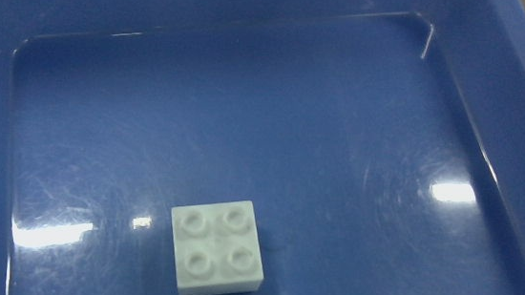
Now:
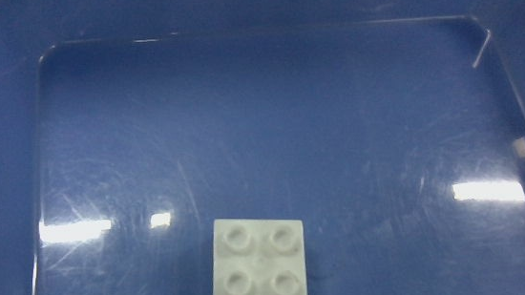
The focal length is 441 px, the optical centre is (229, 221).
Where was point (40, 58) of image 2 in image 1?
[14, 51]
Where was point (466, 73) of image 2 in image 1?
[412, 64]
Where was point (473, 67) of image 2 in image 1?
[421, 58]
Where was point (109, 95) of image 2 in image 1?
[79, 86]
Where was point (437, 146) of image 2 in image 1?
[383, 131]
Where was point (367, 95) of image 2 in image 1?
[319, 85]
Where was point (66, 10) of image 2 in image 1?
[37, 7]
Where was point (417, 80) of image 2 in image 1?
[366, 71]
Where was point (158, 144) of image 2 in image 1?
[125, 131]
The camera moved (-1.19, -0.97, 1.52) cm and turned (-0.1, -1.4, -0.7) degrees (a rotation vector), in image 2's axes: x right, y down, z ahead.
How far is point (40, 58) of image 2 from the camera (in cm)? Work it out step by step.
In image 1: (14, 51)
Lens distortion: small
Without the rotation = (14, 51) rotated by (0.1, 1.4, 0.7) degrees = (29, 50)
Shift in x = 29 − 40 = -11 px
Pixels from centre = 29 − 229 = -200 px
Depth = (focal length × move right − pixels from centre × move ahead) / shift = (441 × (-1.19) − (-200) × 1.52) / (-11) = (-524.79 − (-304)) / (-11) = -220.79 / (-11) = 20.1 cm
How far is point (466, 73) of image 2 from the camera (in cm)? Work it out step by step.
In image 1: (412, 64)
Lens distortion: small
Without the rotation = (412, 64) rotated by (0.1, 1.4, 0.7) degrees = (427, 64)
Shift in x = 427 − 466 = -39 px
Pixels from centre = 427 − 229 = 198 px
Depth = (focal length × move right − pixels from centre × move ahead) / shift = (441 × (-1.19) − 198 × 1.52) / (-39) = (-524.79 − 300.96) / (-39) = -825.75 / (-39) = 21.2 cm
